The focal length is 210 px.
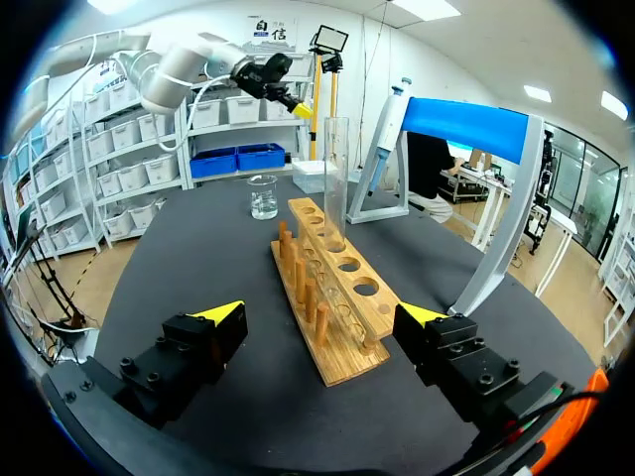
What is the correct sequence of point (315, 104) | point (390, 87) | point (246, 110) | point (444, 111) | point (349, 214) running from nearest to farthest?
1. point (444, 111)
2. point (349, 214)
3. point (246, 110)
4. point (315, 104)
5. point (390, 87)

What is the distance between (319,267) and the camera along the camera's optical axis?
0.946ft

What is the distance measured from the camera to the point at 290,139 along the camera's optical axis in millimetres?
2223

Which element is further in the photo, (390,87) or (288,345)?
(390,87)

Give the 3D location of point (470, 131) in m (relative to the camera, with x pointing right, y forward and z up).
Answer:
(0.195, 0.198, 0.130)

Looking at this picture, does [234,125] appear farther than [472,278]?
Yes

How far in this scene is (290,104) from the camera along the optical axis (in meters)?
0.37

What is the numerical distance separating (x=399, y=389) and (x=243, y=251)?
1.000 ft

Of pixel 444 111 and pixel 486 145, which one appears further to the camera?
pixel 444 111

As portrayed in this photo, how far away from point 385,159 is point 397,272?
0.19m

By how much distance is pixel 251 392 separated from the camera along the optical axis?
0.474 feet

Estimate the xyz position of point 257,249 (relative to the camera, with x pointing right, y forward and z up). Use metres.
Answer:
(-0.109, 0.346, -0.031)

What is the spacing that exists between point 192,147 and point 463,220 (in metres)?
2.97

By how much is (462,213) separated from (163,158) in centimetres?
356.5

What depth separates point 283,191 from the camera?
1.935 ft

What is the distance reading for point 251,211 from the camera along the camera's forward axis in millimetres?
474

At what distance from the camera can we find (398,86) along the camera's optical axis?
10.73 inches

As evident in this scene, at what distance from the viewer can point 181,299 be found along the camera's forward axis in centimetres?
23.0

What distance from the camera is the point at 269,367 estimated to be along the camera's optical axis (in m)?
0.17

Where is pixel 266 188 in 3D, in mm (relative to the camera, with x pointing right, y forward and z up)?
(-111, 407, 86)

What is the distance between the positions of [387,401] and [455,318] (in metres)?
0.14

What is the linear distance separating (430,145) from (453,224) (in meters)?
1.23

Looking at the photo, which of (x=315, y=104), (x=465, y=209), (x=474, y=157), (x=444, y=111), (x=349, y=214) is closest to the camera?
(x=444, y=111)
